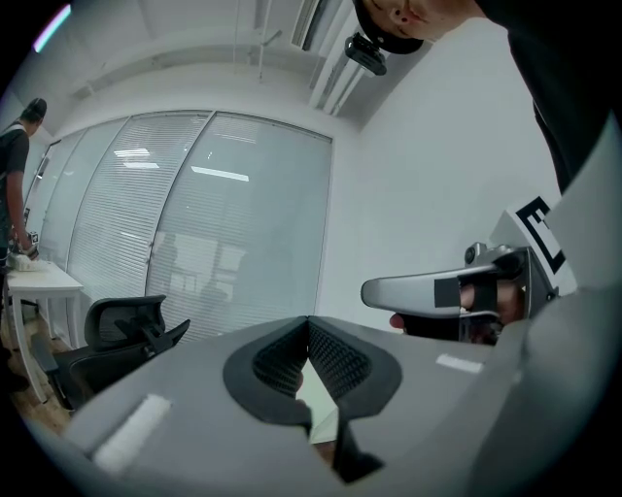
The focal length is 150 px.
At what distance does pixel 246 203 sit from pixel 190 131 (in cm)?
82.8

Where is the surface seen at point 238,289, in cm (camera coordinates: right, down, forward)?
(-39.8, 24.3, 77.2)

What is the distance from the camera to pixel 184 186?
2.417ft

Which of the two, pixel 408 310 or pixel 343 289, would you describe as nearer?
pixel 408 310

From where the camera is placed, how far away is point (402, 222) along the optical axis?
66.3 centimetres

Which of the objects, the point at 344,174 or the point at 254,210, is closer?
the point at 254,210

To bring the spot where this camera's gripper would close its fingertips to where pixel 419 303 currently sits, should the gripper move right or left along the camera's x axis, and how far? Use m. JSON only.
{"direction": "right", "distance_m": 0.074}

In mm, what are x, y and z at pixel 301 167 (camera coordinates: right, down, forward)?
(-49, -583, 990)

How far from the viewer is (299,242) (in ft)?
2.996

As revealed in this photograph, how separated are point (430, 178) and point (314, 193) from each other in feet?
2.291

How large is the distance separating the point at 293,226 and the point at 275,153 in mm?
568

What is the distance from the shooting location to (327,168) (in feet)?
3.453

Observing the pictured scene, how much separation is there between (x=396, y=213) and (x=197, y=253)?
1135 mm

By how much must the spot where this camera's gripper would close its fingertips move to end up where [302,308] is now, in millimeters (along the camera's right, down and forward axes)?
(-44, 325, 754)

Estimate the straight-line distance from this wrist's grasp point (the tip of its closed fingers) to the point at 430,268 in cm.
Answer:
61.1

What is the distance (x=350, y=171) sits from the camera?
1.096m

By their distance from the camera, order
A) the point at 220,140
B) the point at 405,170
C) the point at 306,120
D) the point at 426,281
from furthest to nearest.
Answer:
the point at 306,120, the point at 220,140, the point at 405,170, the point at 426,281

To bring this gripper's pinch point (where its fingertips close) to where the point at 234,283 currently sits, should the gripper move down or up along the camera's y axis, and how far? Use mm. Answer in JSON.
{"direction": "down", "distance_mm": 156}

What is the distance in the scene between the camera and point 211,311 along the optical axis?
0.708 meters

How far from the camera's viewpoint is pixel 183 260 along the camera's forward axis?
696mm

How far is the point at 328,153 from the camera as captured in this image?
107.8cm

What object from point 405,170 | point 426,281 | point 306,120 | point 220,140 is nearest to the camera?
point 426,281

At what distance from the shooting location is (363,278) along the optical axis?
35.19 inches

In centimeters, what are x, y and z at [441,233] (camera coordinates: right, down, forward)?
(52.1, -5.4, 45.7)

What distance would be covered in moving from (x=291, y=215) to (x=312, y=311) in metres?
0.620

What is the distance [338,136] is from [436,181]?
100.0 cm

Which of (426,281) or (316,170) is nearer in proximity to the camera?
(426,281)
